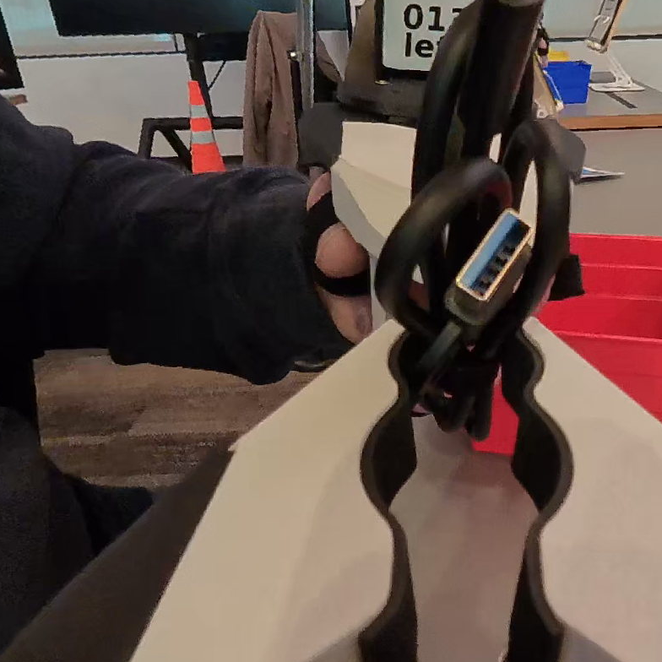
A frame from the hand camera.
Question: Along the camera's depth axis, how much farther is pixel (205, 91) than the blue-tongued USB-A plug located at (489, 270)?
Options: 6922mm | 3658mm | 1933mm
Answer: 3658mm

Question: Guess how far pixel (254, 582) is from the lens.
Options: 14mm | 43mm | 25mm | 76mm
Answer: 76mm

Question: Looking at this photo, what's the depth of pixel (382, 271)?
Options: 186mm | 64mm | 109mm
Answer: 109mm

Question: So how far away from us is pixel (169, 153) in this picture?
Options: 4795mm | 2292mm | 10033mm
Answer: 4795mm

Question: Pixel (462, 107) — depth?
Options: 111mm | 78mm
Answer: 111mm

